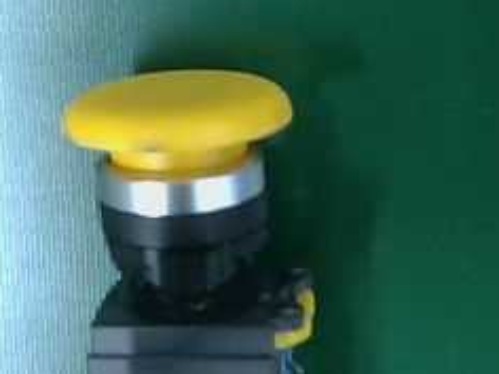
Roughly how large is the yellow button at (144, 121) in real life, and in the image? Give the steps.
Real size ≈ 3.8 cm
Edges: (64, 121), (288, 121)
Apparent size = 288 − 64 = 224 px
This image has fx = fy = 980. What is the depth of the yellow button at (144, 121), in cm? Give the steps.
Depth = focal length × real size ÷ apparent size = 980 × 3.8 ÷ 224 = 16.6 cm
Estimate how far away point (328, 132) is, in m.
0.183
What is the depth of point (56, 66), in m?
0.188
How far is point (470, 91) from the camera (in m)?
0.178
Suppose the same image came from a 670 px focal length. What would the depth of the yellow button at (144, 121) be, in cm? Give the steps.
Depth = focal length × real size ÷ apparent size = 670 × 3.8 ÷ 224 = 11.4 cm
